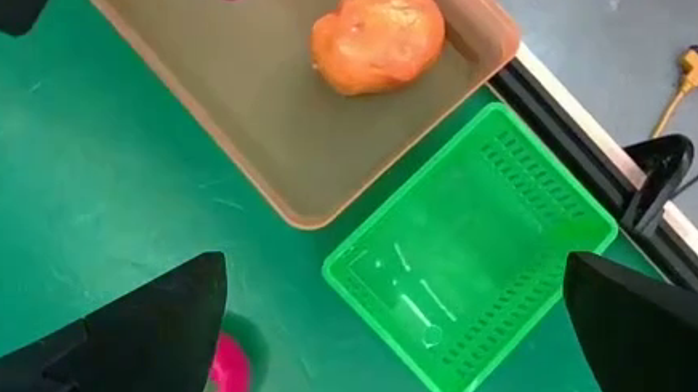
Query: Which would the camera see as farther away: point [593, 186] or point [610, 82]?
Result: Point [610, 82]
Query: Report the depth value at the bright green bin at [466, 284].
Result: 36 cm
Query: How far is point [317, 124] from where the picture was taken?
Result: 37 cm
